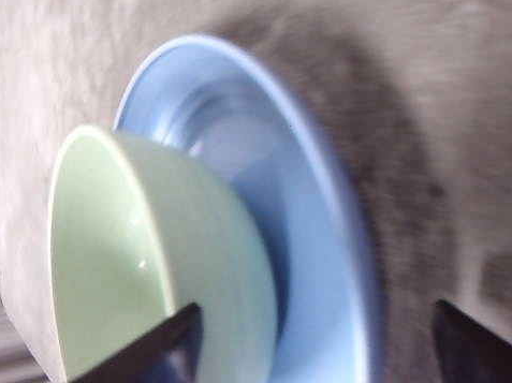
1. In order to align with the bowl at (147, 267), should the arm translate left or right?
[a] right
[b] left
b
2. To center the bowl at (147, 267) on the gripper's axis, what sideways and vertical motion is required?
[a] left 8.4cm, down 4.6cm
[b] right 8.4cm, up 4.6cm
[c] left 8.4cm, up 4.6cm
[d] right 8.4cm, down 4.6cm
a
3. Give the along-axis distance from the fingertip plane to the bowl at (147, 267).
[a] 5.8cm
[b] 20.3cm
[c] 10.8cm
c
